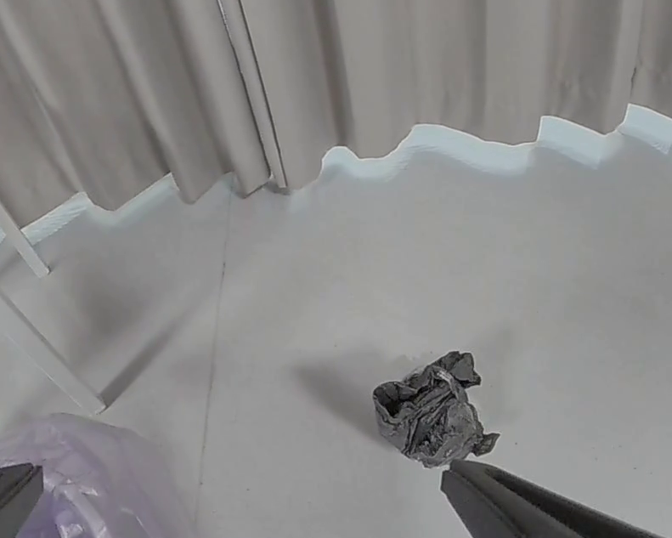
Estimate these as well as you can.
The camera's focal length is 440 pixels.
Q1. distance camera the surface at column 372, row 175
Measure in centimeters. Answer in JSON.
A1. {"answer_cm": 81.9}

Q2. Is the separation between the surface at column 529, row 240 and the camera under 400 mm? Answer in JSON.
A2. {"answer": false}

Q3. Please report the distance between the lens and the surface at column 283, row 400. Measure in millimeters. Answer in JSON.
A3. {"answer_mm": 531}

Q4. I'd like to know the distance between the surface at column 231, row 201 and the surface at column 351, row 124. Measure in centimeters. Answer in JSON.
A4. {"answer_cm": 26.8}

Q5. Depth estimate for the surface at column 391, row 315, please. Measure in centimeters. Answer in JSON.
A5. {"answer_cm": 60.2}

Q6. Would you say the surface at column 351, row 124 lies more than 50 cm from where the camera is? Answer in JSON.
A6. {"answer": true}

